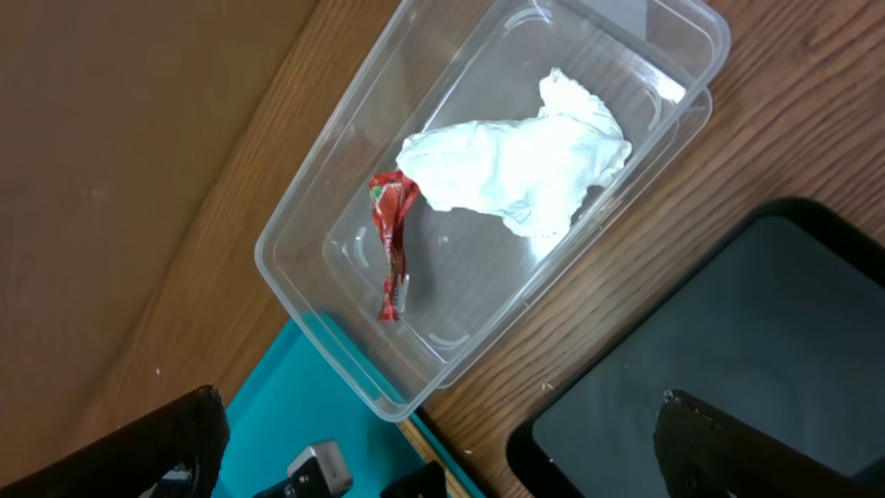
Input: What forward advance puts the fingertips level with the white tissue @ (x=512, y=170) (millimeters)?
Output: 261 mm
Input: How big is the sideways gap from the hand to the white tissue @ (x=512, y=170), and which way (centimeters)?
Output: 5.4 cm right
